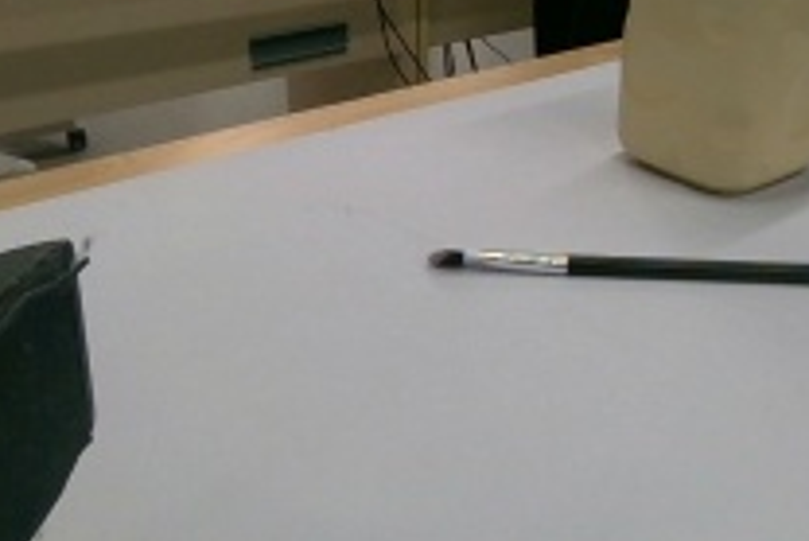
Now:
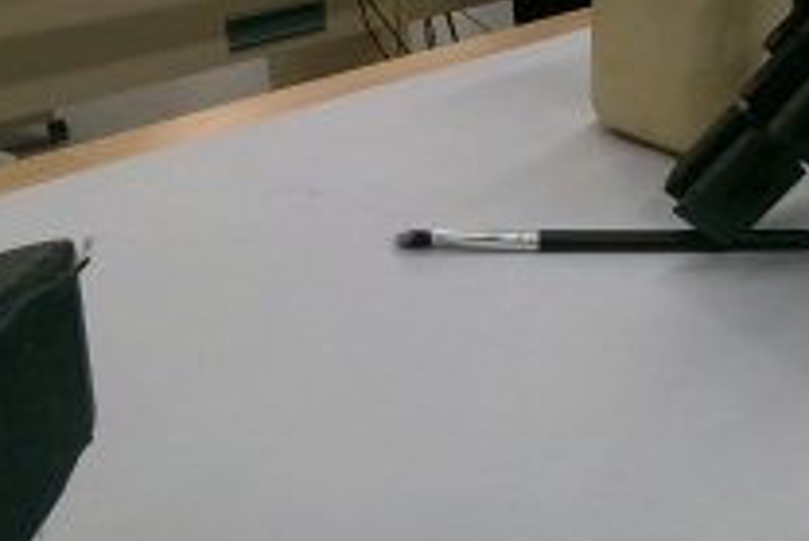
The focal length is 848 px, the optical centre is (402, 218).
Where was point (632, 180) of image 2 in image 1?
[659, 211]
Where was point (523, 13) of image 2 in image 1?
[545, 44]
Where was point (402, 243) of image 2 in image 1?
[435, 261]
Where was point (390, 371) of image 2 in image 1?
[423, 383]
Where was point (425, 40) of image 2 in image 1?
[445, 67]
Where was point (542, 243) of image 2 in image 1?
[570, 267]
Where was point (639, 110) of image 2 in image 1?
[668, 144]
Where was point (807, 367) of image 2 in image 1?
out of view
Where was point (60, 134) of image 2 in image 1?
[79, 144]
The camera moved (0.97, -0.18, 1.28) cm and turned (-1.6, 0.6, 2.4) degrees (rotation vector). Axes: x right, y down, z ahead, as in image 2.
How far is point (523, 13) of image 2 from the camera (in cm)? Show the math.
In image 1: (545, 44)
Lens distortion: small
Without the rotation = (545, 44) rotated by (1.6, -0.6, -2.4) degrees = (529, 14)
Parallax in x = 529 - 523 = 6 px, too small to triangulate
Estimated depth ≈ 158.1 cm
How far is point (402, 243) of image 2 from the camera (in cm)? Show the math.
In image 1: (435, 261)
Lens distortion: small
Without the rotation = (435, 261) rotated by (1.6, -0.6, -2.4) degrees = (427, 236)
Parallax in x = 427 - 402 = 25 px
Pixels from centre = 427 - 402 = 25 px
Depth = (focal length · move right - pixels from centre · move ahead) / parallax = (848 · 0.97 - 25 · 1.28) / 25 = (822.56 - 32) / 25 = 790.56 / 25 = 31.6 cm
